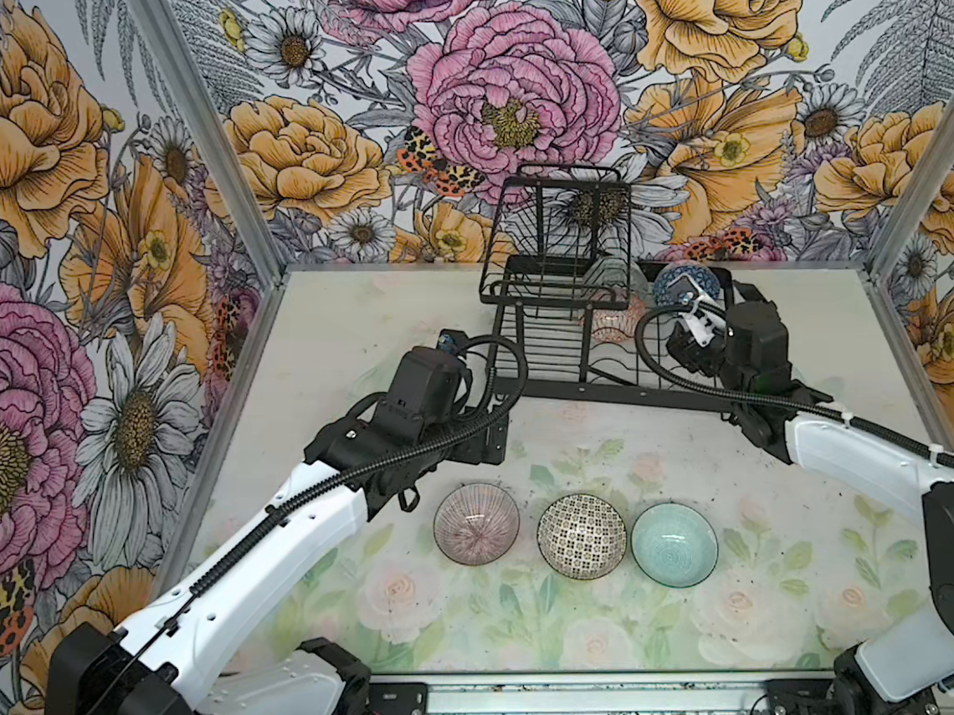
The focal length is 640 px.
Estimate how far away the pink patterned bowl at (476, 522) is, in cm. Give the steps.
True span ≈ 11.3 cm
Endpoints: (446, 552), (506, 492)
Apparent span = √((506 − 446)² + (552 − 492)²) = 85 px
Depth = focal length × true span ÷ apparent span = 640 × 11.3 ÷ 85 = 85.1 cm
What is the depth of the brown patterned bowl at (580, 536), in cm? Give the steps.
True span ≈ 12.2 cm
Endpoints: (535, 536), (626, 536)
Apparent span = 626 − 535 = 91 px
Depth = focal length × true span ÷ apparent span = 640 × 12.2 ÷ 91 = 85.8 cm
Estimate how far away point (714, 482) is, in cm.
95.5
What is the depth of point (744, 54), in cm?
96.0
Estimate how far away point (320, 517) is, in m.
0.500
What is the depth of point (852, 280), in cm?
123.3
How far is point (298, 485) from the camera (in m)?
0.514
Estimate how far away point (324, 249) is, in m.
1.250
